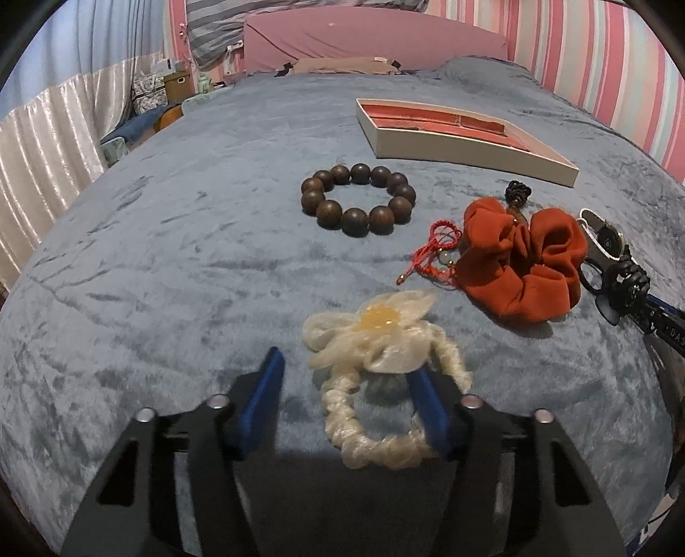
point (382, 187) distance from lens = 228 millimetres
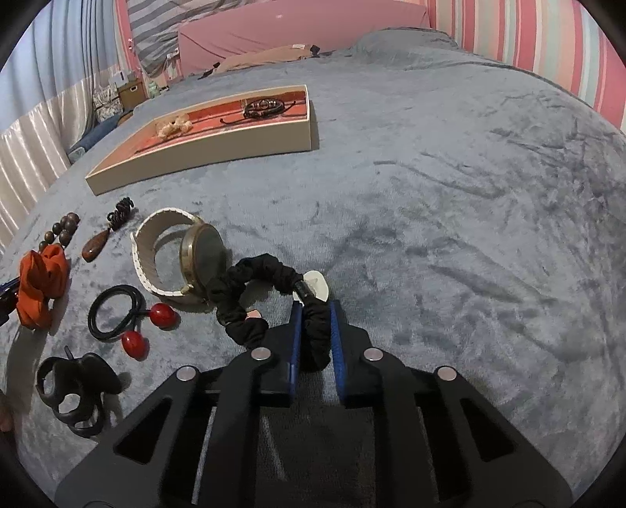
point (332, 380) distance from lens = 100 millimetres
